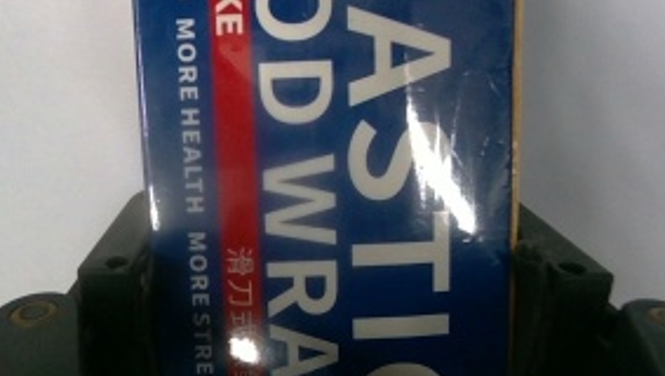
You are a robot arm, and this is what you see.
Query: Pixel (50, 222) is how far from the camera?
Result: 12.2 cm
Query: closer to camera: pixel (69, 254) or pixel (299, 102)?
Result: pixel (299, 102)
Query: Which is the far one, pixel (569, 306) or pixel (593, 137)?
Result: pixel (593, 137)
Query: How far is pixel (113, 76) from me, looking through this camera?
Result: 11.9 cm
Query: Tell me if pixel (12, 88) is beyond 27 cm from the camera.
Result: no
